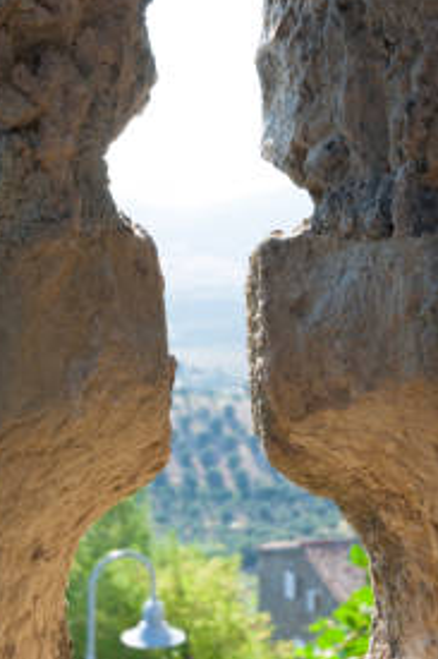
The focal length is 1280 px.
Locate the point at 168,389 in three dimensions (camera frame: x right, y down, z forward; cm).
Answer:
(-7, 8, 168)

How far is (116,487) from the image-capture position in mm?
1767

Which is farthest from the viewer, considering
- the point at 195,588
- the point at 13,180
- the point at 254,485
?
the point at 254,485

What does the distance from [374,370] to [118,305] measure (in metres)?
0.36

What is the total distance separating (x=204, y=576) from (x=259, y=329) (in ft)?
28.0

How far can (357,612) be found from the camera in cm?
327

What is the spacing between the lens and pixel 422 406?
5.53 ft

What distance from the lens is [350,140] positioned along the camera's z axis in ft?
6.12

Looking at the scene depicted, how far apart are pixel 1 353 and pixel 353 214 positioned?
0.60 meters

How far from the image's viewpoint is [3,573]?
1631 mm

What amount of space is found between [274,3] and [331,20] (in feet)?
0.72

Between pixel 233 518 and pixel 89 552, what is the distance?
17.9 metres

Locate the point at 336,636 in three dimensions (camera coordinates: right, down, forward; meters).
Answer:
(0.30, 0.78, 3.25)

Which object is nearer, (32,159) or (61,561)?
(32,159)

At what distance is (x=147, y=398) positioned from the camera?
1643 millimetres

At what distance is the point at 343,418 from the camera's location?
1.79 m

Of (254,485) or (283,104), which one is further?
(254,485)

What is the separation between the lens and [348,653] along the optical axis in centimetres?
314

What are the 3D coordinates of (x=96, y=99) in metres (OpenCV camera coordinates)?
(-0.15, -0.28, 1.59)

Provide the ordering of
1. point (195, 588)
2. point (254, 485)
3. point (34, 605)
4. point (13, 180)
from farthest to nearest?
point (254, 485) → point (195, 588) → point (34, 605) → point (13, 180)

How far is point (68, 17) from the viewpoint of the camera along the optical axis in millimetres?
1532

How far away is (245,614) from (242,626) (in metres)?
0.37

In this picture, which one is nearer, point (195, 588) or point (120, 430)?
point (120, 430)
